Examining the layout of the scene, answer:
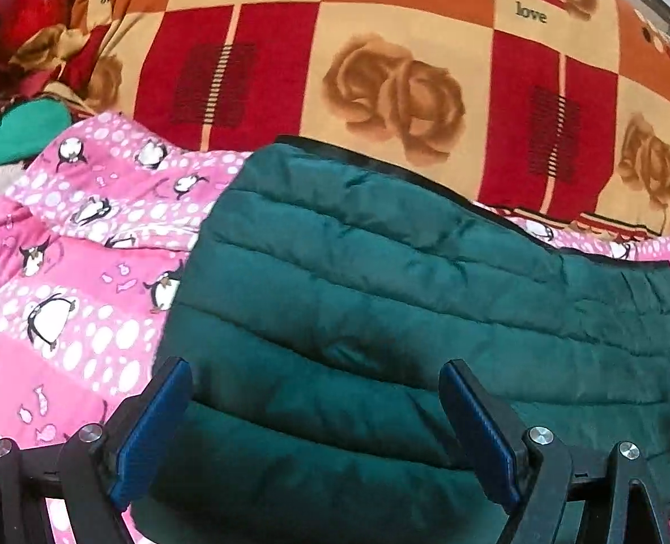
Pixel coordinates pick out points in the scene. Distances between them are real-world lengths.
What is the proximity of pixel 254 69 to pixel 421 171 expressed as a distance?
28.0 centimetres

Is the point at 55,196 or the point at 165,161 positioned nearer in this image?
the point at 55,196

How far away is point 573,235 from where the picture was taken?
45.8cm

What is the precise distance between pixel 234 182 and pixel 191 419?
14.6cm

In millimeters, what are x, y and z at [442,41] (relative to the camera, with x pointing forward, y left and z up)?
(404, -158, 328)

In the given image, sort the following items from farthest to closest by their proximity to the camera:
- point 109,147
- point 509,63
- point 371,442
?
point 509,63 → point 109,147 → point 371,442

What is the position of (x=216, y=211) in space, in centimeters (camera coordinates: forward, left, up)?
(19.8, 7.0, 3.6)

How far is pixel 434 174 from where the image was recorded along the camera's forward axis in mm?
457

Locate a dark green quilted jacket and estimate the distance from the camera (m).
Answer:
[422,312], 0.176 m

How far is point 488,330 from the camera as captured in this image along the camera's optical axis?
0.172 meters

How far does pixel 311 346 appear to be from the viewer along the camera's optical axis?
0.522 ft

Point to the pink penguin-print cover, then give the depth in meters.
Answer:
[37, 267], 0.263 meters

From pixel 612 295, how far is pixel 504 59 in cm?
38.1

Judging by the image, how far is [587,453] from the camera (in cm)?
6.5

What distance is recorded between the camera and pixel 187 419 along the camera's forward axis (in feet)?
0.412

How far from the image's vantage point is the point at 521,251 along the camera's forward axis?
0.705 ft

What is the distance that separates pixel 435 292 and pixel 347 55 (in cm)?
39.3

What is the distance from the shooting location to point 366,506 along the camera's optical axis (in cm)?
11.8

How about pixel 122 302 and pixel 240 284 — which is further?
pixel 122 302
